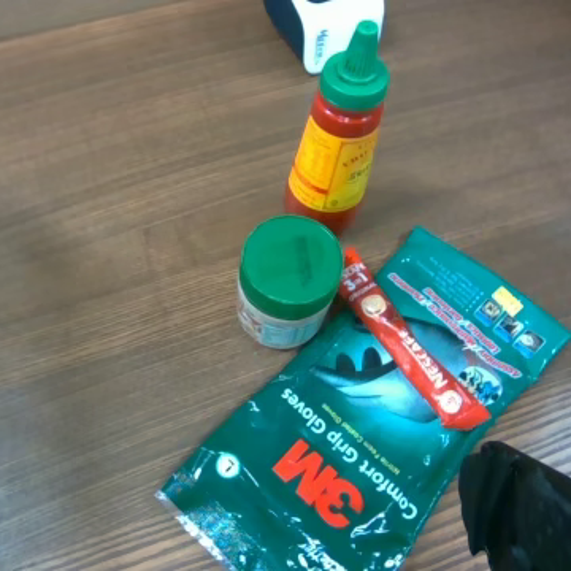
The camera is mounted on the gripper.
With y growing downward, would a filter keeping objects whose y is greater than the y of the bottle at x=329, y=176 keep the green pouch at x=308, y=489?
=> yes
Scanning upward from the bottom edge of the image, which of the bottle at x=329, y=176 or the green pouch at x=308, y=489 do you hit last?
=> the bottle
